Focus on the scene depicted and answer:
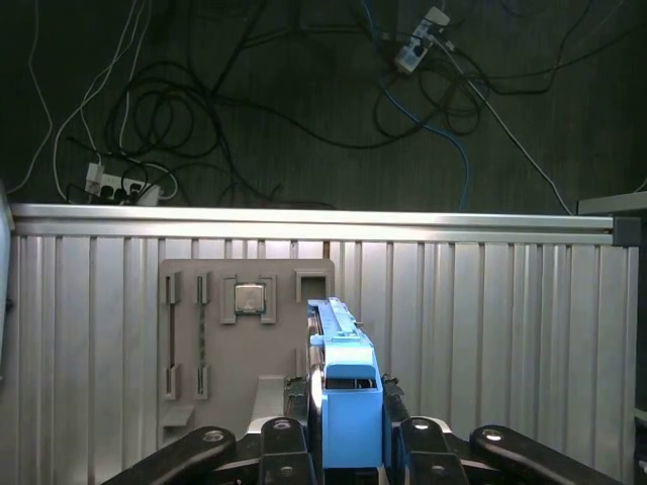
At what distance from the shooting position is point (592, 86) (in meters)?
1.372

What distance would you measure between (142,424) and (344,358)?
0.443 metres

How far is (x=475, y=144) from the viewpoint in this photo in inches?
53.01

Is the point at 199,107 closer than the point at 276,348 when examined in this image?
No

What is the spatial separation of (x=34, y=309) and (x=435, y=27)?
1.357 metres

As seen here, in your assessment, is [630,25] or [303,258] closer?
[303,258]

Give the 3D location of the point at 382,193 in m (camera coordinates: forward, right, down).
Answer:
(1.329, 0.196, -0.179)

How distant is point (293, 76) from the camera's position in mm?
1296

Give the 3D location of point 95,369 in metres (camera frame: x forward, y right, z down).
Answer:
(0.473, -0.272, 0.145)

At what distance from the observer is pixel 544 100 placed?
1359 millimetres

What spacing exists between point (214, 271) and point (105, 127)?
1.065m

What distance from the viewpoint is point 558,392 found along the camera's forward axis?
0.516 metres

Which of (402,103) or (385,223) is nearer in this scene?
(385,223)

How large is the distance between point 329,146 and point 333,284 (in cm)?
90.8

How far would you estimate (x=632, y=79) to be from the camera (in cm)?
138.1

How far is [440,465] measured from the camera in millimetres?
93

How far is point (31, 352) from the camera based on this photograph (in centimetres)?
46.7
